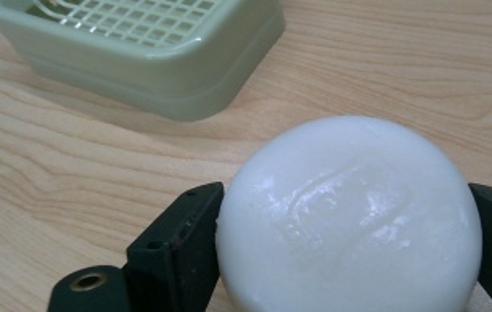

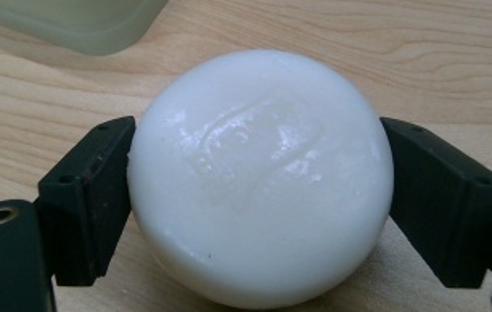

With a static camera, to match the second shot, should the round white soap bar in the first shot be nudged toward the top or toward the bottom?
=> toward the top
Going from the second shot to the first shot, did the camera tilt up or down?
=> up
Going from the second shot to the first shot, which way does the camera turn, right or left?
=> left
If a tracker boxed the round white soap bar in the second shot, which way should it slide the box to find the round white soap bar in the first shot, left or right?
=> right
